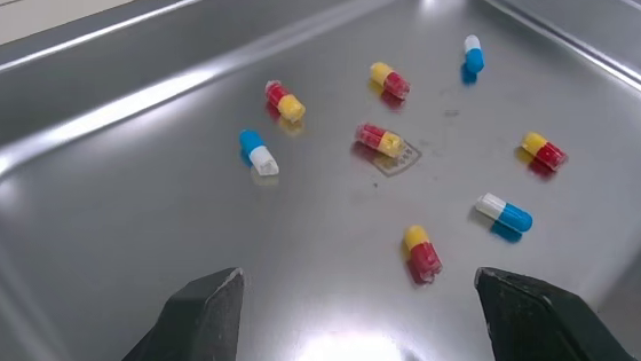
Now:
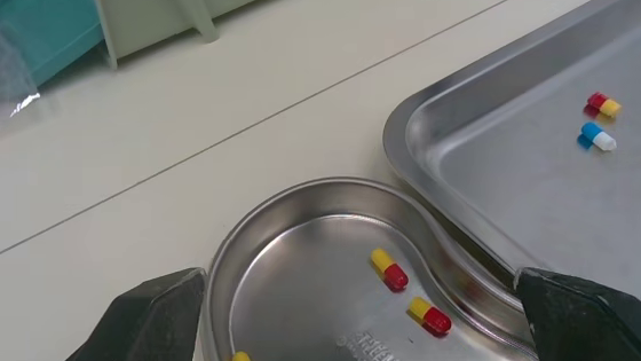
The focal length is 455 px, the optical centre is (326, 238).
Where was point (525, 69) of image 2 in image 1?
[178, 40]
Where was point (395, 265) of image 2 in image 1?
out of view
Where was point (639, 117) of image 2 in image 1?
[329, 123]
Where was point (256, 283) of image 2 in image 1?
out of view
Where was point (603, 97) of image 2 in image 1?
[281, 92]
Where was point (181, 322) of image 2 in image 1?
on the gripper
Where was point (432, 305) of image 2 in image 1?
out of view
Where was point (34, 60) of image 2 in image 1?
out of view
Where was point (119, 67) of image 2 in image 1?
out of view
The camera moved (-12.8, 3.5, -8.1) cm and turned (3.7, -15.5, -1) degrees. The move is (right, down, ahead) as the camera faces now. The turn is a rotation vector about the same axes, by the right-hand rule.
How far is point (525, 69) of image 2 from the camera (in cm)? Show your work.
Same point in image 1: (178, 40)
Lens distortion: small
Corrected for the turn = (178, 40) rotated by (-3.7, 15.5, 1) degrees = (311, 81)
Disparity in x = 311 - 525 = -214 px
Pixels from centre = 311 - 326 = -15 px
Depth = (focal length * move right - pixels from centre * move ahead) / disparity = (455 * (-12.8) - (-15) * (-8.1)) / (-214) = (-5824 - 121.5) / (-214) = -5945.5 / (-214) = 27.8 cm
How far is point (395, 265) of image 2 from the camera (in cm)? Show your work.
Same point in image 1: out of view, so can't triangulate
Depth by eye: about 20.8 cm
